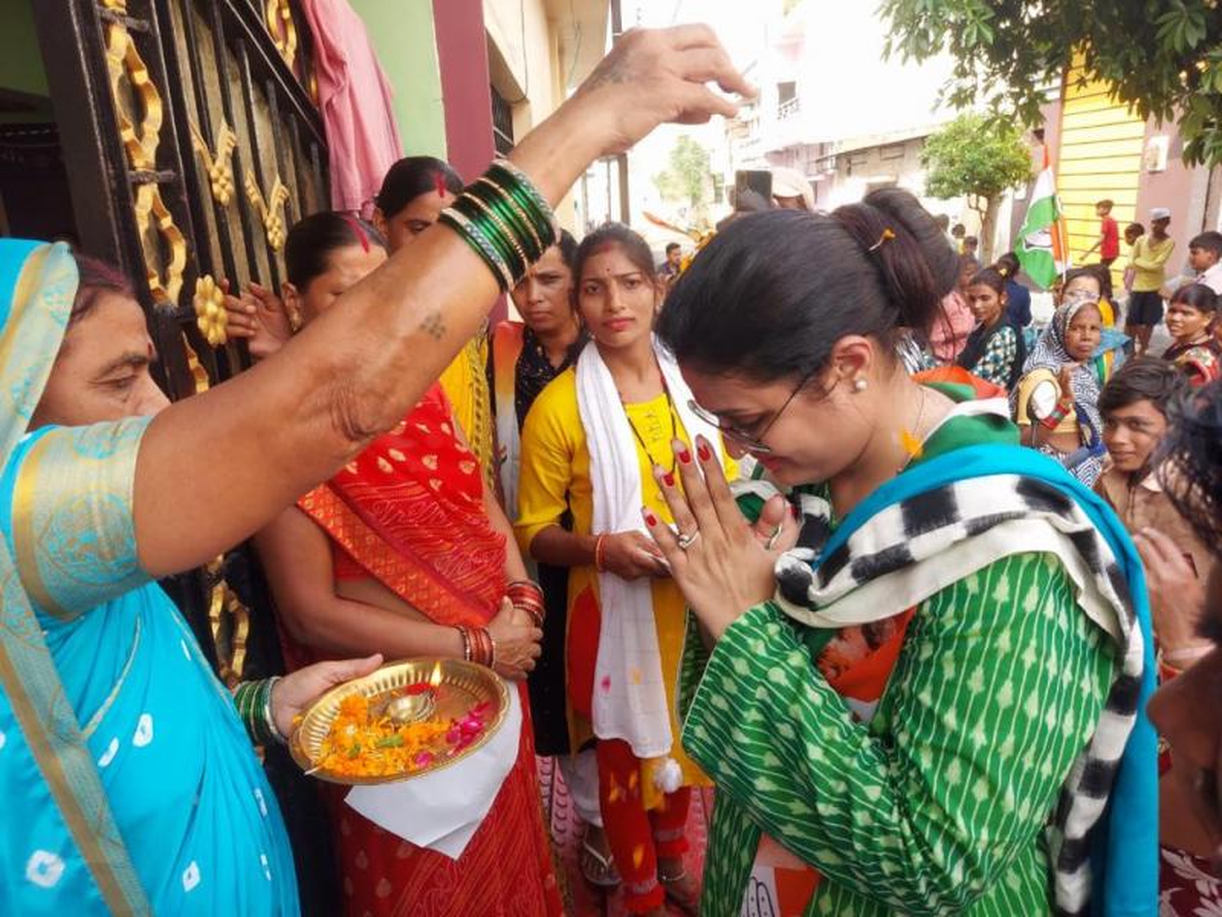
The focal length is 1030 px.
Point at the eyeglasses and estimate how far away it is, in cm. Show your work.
Pixel: (743, 434)
Edge pixels: (711, 425), (817, 370)
Apparent span = sqrt((817 - 711)^2 + (425 - 370)^2) = 119 px
True span: about 10.4 cm
Distance = focal length * true span / apparent span = 1030 * 10.4 / 119 = 90.0 cm
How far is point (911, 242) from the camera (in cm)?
86.3
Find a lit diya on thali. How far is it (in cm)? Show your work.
Pixel: (400, 722)
Edge pixels: (292, 751), (507, 691)
Apparent span = sqrt((507 - 292)^2 + (751 - 691)^2) = 223 px
True span: about 22.7 cm
Distance = focal length * true span / apparent span = 1030 * 22.7 / 223 = 104.8 cm
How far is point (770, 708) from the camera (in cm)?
78.1
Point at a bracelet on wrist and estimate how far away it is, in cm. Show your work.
Pixel: (503, 222)
Edge pixels: (481, 176), (524, 275)
Apparent span = sqrt((524 - 481)^2 + (275 - 176)^2) = 108 px
True span: about 7.1 cm
Distance = focal length * true span / apparent span = 1030 * 7.1 / 108 = 67.7 cm
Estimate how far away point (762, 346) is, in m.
0.831
